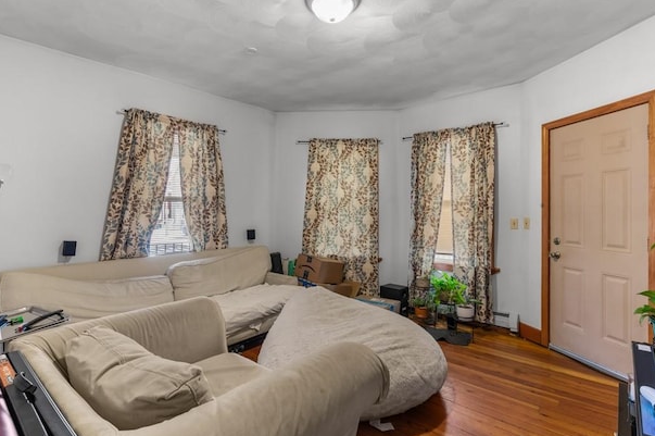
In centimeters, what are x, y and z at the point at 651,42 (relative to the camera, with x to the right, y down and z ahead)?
(228, -123, 235)

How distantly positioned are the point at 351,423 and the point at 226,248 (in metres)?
2.92

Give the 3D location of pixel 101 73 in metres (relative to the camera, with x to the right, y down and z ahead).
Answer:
(-2.04, -1.30, 2.90)

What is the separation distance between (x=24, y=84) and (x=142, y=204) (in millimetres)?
1254

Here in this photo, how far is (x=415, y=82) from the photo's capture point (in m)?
3.45

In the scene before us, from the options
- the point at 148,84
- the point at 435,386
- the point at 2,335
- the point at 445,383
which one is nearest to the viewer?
the point at 2,335

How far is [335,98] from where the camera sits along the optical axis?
155 inches

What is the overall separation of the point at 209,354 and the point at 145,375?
39.0 inches

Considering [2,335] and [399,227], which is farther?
[399,227]

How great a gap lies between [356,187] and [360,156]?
1.37 ft

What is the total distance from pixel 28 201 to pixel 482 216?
4.25 metres

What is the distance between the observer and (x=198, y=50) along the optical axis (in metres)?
2.71

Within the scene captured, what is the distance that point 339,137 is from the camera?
439 cm

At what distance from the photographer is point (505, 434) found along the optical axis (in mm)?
1912

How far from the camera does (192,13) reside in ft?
7.17

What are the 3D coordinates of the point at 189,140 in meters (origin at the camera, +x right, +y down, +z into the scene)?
(-1.51, -0.84, 3.53)

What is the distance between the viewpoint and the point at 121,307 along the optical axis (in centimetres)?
256

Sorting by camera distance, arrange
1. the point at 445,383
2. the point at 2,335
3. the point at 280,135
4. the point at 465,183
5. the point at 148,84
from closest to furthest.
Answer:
the point at 2,335
the point at 445,383
the point at 148,84
the point at 465,183
the point at 280,135

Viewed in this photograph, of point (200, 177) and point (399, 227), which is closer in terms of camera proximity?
point (200, 177)

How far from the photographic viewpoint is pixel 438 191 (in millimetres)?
3992

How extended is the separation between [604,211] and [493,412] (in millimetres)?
1862

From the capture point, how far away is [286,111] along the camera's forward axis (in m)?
4.46

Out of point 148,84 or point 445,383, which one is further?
point 148,84
